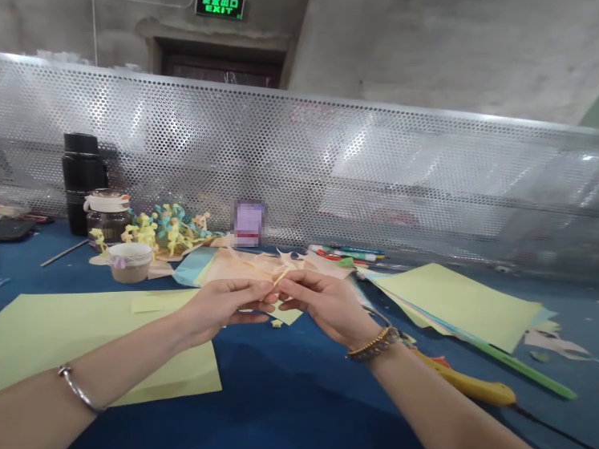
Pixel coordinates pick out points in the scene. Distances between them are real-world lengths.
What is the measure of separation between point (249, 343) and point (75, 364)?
0.195m

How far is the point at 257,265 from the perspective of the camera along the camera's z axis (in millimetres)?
558

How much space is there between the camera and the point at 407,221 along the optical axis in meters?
0.866

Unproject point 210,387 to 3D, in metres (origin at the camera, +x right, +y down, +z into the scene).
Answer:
(-0.088, 0.217, 0.230)

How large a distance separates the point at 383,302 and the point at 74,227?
72.6 cm

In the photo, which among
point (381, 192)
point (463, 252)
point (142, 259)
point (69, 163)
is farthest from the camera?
point (463, 252)

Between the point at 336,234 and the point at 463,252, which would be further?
the point at 463,252

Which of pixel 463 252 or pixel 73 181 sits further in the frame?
pixel 463 252

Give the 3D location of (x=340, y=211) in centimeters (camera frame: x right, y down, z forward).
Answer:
(10.7, -4.9, 76.7)

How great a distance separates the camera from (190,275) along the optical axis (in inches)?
17.34

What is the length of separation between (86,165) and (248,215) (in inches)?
16.23

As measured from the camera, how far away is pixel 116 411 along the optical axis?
0.631ft

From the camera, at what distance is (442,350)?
399mm

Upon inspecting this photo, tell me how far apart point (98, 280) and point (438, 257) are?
912mm

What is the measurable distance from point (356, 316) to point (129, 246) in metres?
0.381

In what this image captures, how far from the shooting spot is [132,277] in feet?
1.235

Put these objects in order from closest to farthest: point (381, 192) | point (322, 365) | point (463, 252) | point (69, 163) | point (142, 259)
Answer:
point (322, 365) → point (142, 259) → point (69, 163) → point (381, 192) → point (463, 252)

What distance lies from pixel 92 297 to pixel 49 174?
2.687ft

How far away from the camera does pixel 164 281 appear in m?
0.402

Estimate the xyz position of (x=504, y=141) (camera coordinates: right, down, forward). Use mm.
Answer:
(527, -292, 837)

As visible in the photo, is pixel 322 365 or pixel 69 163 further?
pixel 69 163

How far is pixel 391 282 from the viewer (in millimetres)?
604

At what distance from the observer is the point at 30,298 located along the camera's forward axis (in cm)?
27.4
